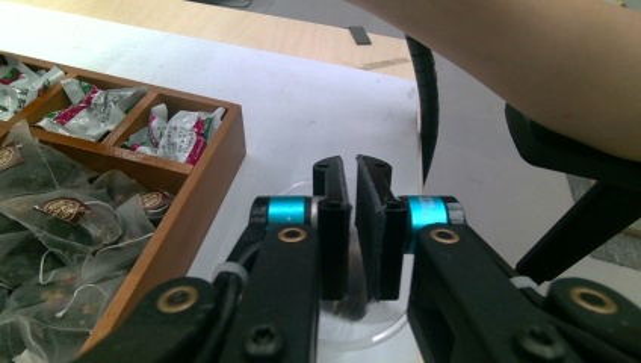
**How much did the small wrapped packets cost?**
Can't tell from the photo.

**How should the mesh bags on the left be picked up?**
Grip them gently so the thin mesh doesn't tear.

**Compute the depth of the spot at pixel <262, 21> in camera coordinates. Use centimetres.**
44.4 centimetres

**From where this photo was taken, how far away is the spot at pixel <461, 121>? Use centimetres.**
133.1 centimetres

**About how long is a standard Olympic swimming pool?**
An Olympic swimming pool is 50 metres long.

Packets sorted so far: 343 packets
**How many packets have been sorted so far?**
343 packets

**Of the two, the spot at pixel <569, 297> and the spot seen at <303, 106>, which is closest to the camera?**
the spot at pixel <569, 297>

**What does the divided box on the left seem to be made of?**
It seems to be made of brown wood.

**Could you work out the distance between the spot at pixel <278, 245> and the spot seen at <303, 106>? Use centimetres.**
26.2 centimetres

